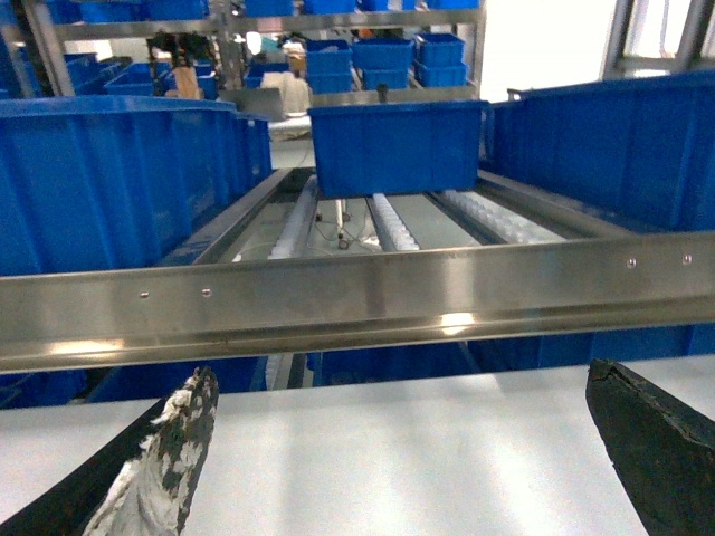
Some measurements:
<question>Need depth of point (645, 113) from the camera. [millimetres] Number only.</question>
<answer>524</answer>
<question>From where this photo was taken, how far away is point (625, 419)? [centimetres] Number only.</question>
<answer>9.0</answer>
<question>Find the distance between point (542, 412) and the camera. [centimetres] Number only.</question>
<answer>48.1</answer>
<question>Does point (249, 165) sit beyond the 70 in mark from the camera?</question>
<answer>no</answer>
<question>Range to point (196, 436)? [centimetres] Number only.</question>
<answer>8.7</answer>
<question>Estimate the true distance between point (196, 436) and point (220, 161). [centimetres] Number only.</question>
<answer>69.1</answer>
